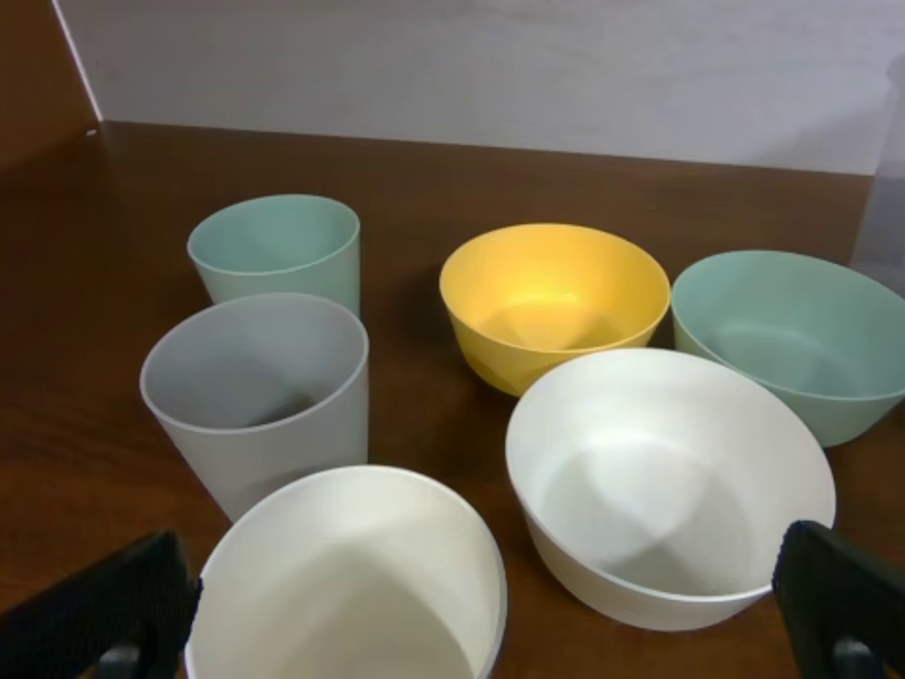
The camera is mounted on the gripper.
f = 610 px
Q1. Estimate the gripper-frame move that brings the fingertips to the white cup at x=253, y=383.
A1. 10.1 centimetres left, 5.8 centimetres down and 15.4 centimetres forward

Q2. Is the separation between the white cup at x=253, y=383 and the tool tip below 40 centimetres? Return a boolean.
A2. True

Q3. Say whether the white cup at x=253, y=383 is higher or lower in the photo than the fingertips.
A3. Higher

